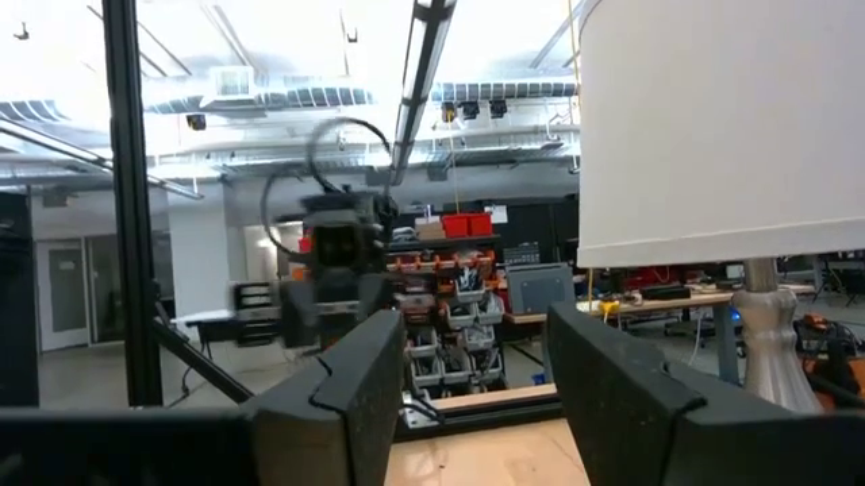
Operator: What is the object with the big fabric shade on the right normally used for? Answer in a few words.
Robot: Lighting up a room
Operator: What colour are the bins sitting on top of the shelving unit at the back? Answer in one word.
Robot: Red
Operator: Is moving up or moving down in the wrist cam view what aims the gripper at the spot at pixel column 715, row 135?
Robot: up
Operator: How much does the wrist need to advance for the fingertips to be even with the spot at pixel column 715, row 135, in centimetres?
Robot: 15.0 cm
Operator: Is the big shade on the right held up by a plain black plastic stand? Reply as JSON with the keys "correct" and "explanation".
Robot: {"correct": false, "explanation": "The stand under the shade is silvery and turned in shape, not plain black plastic."}
Operator: Camera view: the spot at pixel column 715, row 135 left or right of the gripper?
Robot: right
